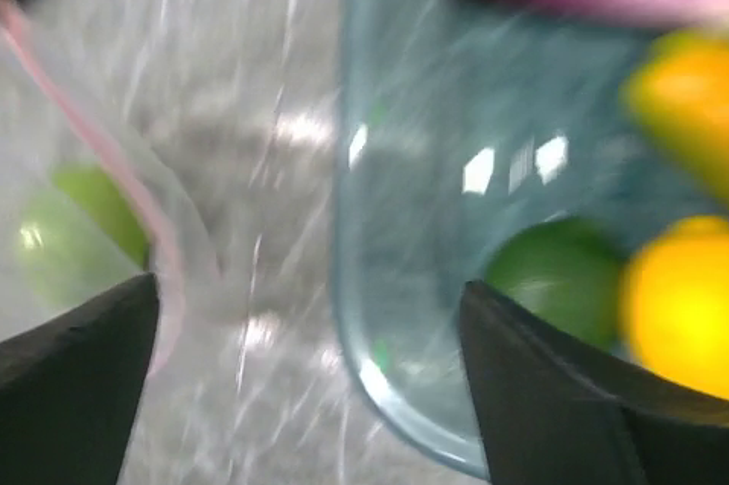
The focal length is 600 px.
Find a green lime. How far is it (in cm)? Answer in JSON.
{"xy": [562, 268], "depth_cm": 26.7}
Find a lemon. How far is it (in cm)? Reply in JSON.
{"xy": [711, 291], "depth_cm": 24.6}
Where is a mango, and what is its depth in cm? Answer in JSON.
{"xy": [714, 101], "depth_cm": 23.8}
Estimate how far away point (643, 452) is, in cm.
6.2
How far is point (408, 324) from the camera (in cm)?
35.8
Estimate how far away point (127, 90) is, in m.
0.456
